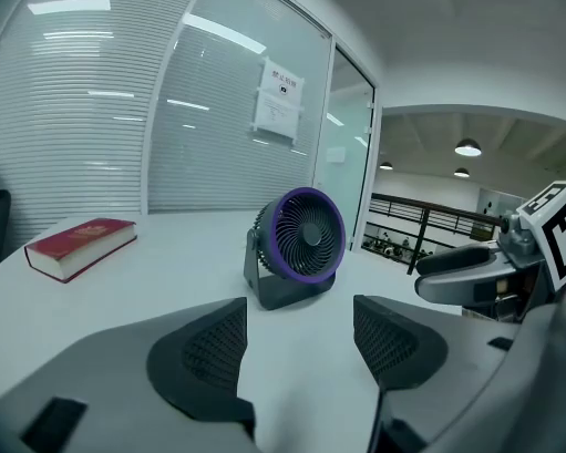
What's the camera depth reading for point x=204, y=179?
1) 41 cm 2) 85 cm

2

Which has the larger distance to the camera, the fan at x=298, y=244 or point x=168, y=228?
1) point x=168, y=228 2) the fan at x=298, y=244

1

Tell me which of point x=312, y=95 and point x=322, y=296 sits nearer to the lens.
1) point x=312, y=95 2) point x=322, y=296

2

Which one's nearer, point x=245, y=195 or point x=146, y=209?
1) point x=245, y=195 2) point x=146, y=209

2

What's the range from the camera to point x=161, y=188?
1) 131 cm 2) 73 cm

2

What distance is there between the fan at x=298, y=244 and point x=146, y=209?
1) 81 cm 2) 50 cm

1

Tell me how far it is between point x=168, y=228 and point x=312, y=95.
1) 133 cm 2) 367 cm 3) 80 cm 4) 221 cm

1

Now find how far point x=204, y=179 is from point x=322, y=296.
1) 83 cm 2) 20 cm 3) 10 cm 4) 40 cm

1

